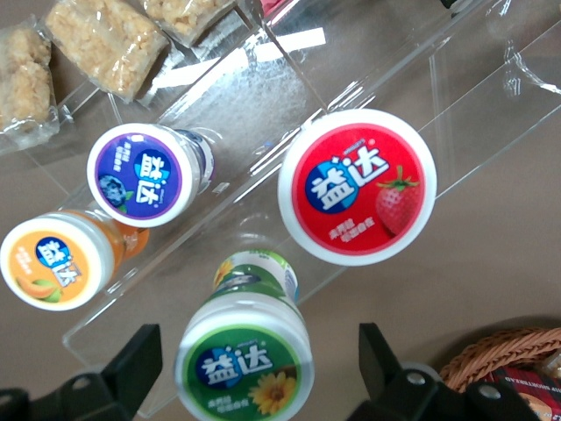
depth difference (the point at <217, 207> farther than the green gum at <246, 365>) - 7.6 centimeters.
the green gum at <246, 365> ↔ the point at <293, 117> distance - 25.4 centimeters.
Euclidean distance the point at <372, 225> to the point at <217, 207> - 11.2 centimeters.
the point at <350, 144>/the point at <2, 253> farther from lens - The point at <2, 253>.
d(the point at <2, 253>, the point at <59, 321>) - 24.5 centimeters.
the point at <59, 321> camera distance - 37.9 centimeters.
